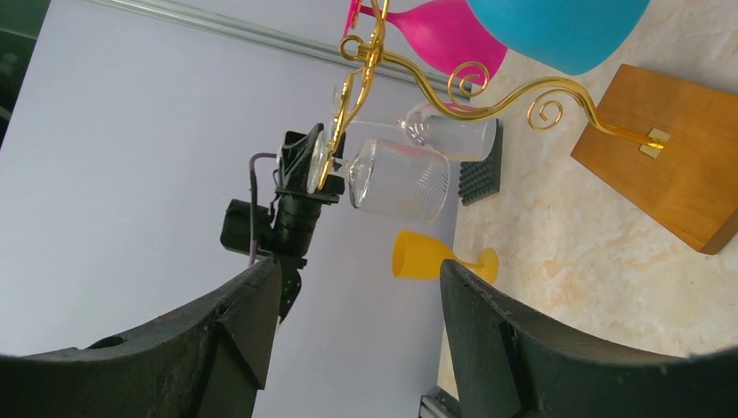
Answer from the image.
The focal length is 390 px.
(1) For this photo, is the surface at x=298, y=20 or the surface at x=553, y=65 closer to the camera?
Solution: the surface at x=553, y=65
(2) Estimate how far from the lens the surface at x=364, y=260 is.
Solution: about 0.859 meters
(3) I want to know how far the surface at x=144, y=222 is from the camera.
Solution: about 0.778 meters
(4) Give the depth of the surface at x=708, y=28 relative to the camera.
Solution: about 0.377 meters
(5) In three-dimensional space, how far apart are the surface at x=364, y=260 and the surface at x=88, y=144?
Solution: about 0.618 meters
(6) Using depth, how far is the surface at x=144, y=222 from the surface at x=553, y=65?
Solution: about 0.787 meters
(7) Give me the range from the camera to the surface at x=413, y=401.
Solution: about 0.840 meters
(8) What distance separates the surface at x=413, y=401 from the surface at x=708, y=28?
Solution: about 0.794 meters
